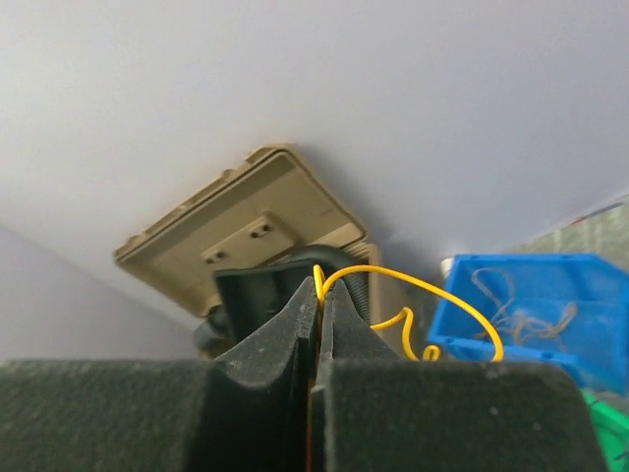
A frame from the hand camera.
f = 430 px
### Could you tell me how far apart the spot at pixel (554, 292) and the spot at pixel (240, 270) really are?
20.0 in

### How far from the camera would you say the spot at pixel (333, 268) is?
28.3 in

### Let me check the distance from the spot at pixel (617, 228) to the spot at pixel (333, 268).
18.0 in

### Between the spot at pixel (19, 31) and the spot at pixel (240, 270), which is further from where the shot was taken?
The spot at pixel (240, 270)

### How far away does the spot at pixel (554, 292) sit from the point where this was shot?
24.5 in

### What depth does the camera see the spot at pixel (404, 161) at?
26.2 in

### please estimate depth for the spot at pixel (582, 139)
23.6 in

